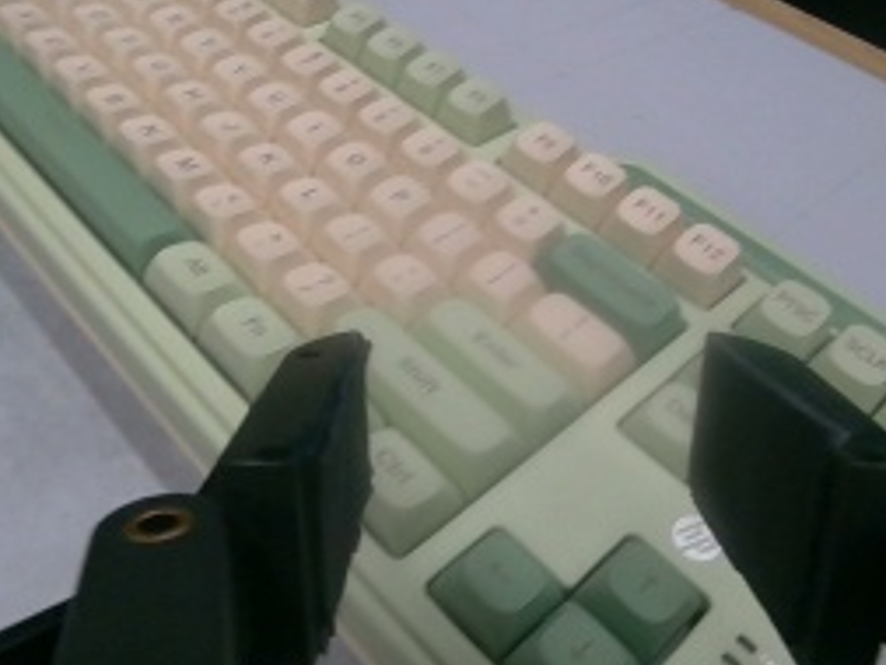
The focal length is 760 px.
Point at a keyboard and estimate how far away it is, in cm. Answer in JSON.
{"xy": [264, 180], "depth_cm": 20.1}
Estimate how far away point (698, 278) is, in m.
0.192
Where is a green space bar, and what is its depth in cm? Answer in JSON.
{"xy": [131, 218], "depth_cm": 18.5}
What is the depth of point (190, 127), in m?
0.216
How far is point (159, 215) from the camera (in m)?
0.187
